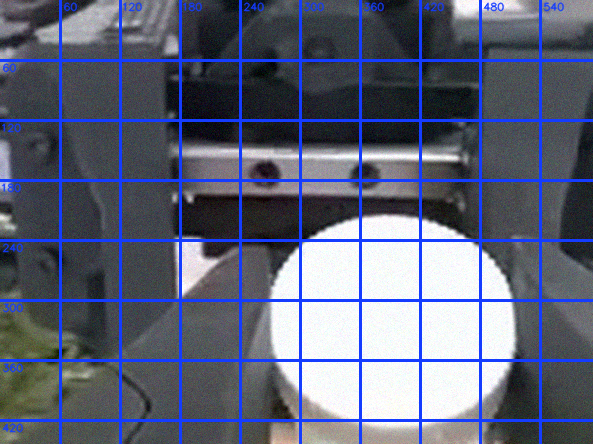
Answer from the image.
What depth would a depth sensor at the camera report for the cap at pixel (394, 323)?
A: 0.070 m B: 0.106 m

B: 0.106 m

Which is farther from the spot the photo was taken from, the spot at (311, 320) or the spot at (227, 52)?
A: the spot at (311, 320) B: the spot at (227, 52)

B: the spot at (227, 52)

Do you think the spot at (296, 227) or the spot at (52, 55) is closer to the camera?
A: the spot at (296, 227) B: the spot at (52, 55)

B: the spot at (52, 55)

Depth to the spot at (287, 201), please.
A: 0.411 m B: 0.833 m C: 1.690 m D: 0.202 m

D: 0.202 m

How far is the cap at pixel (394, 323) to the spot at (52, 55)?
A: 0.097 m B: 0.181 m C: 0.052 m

A: 0.097 m

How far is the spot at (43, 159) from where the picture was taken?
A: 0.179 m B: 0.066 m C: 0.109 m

A: 0.179 m

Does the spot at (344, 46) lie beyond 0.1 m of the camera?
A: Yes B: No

A: Yes

